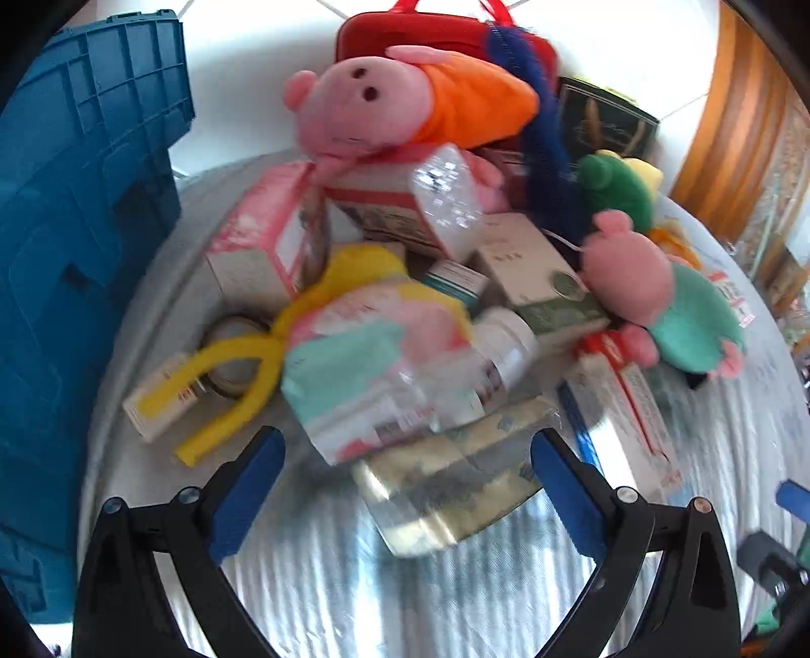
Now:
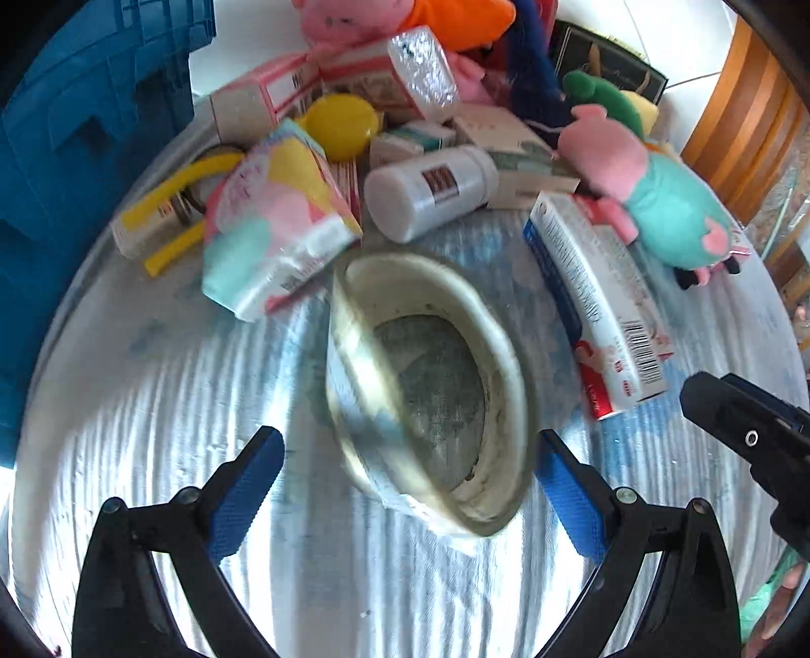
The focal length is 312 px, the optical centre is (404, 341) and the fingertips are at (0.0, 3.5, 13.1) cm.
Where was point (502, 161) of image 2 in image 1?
[538, 319]
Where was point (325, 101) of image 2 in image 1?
[345, 256]
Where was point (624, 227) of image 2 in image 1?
[647, 354]
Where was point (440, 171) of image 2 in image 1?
[487, 374]
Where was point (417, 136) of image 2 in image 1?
[446, 286]
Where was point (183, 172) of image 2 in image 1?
[196, 358]
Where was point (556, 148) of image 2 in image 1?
[580, 270]
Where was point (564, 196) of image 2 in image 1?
[602, 360]
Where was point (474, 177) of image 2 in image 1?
[514, 354]
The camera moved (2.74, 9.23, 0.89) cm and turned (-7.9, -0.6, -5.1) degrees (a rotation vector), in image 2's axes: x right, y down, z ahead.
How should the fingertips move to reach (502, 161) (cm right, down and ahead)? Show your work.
Same point in image 1: (538, 319)
Lens distortion: too large to triangulate
Depth ≈ 18.5 cm
Right of the camera ≈ 6.9 cm
Down from the camera ≈ -12.7 cm
From the fingertips = (right, down, depth) - fingertips = (6.9, -12.7, 18.5) - (0.0, 3.5, 13.1) = (6.9, -16.2, 5.4) cm
Between the fingers? no
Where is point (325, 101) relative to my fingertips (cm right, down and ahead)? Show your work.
Same point in image 1: (345, 256)
Lens distortion: too large to triangulate
Depth ≈ 16.6 cm
Right of the camera ≈ -5.6 cm
Down from the camera ≈ -17.0 cm
From the fingertips = (right, down, depth) - fingertips = (-5.6, -17.0, 16.6) - (0.0, 3.5, 13.1) = (-5.6, -20.5, 3.5) cm
Between the fingers? no
